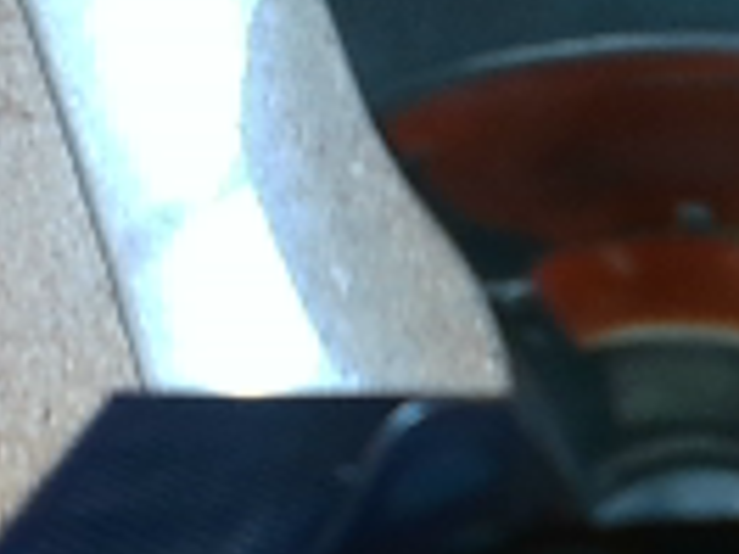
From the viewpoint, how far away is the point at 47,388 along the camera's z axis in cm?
27.9

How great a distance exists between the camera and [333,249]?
0.26 meters

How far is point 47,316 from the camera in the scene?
27.7 cm

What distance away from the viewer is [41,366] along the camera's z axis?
0.28 m

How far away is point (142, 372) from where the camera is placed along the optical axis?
0.27m

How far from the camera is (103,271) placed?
27.4cm

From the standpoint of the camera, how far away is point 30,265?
276mm

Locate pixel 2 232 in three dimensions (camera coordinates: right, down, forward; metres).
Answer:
(-0.057, -0.007, 0.276)

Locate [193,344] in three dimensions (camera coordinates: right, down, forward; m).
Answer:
(-0.027, 0.010, 0.271)

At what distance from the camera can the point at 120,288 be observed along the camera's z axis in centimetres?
27.1

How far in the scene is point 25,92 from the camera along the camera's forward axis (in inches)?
10.69
